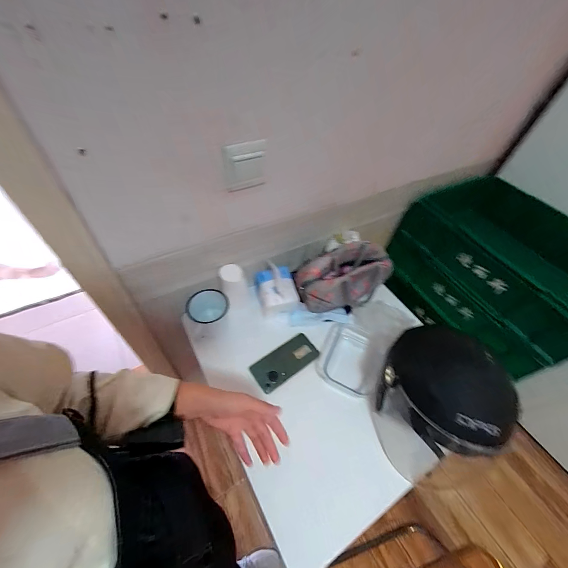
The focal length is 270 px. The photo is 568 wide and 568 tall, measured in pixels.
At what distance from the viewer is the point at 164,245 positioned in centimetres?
53.4

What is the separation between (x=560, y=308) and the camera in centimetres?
68.7

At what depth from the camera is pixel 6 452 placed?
16.6cm

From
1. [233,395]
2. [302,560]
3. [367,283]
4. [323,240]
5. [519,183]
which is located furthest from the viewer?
[519,183]

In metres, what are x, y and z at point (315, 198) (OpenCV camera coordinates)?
(0.075, -0.204, 0.653)

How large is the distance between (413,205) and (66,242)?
95.1 cm

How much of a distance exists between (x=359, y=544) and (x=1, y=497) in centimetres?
127.9

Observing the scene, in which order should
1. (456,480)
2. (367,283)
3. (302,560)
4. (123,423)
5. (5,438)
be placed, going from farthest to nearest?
(456,480) > (367,283) > (302,560) > (123,423) > (5,438)

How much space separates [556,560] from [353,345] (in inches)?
48.32

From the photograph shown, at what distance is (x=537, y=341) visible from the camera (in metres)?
0.734

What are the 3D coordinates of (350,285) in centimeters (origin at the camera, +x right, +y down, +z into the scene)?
(16.5, 0.5, 68.1)

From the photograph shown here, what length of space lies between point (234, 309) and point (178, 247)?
0.224 meters

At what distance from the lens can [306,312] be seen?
2.436ft

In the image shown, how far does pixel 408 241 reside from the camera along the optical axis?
37.38 inches

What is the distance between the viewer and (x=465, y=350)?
0.536m

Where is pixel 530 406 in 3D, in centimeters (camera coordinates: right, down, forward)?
(108.5, 54.0, 119.8)

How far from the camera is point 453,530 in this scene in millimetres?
1003

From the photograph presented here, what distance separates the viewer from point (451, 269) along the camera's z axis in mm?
870

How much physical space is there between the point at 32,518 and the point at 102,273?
0.435 meters

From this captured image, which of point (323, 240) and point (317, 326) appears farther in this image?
point (323, 240)

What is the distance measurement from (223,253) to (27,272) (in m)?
0.498

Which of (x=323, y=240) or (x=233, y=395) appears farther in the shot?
(x=323, y=240)

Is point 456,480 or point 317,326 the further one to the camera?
point 456,480
